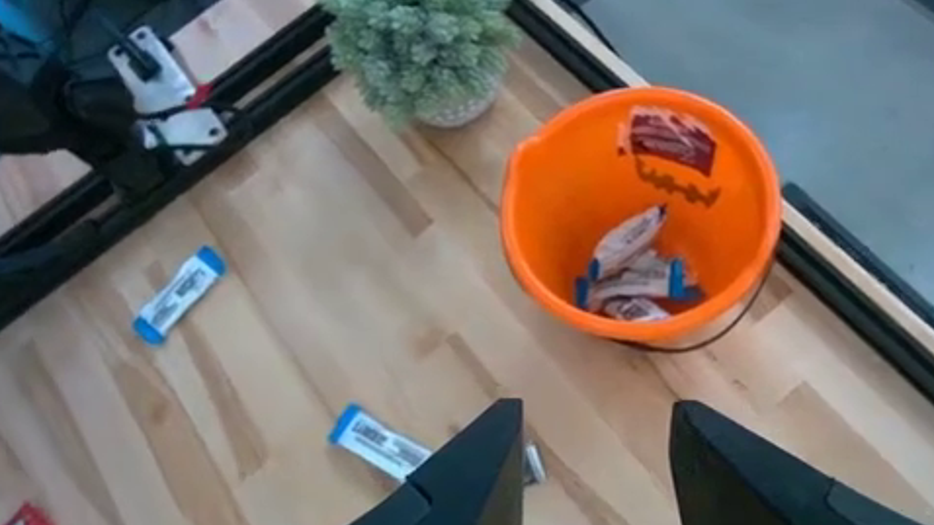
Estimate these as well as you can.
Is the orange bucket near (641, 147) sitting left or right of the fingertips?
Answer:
right
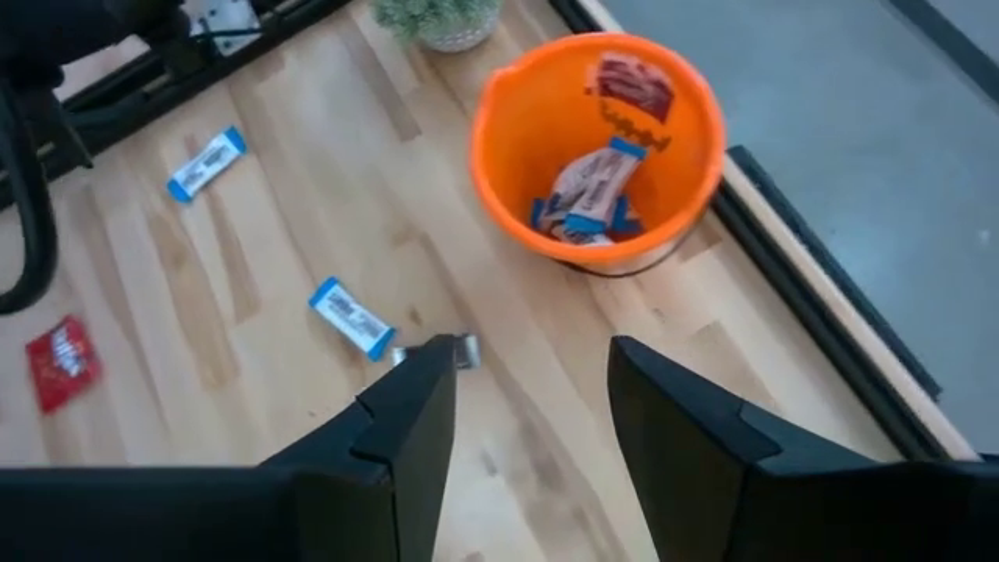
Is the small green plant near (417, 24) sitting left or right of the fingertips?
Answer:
left
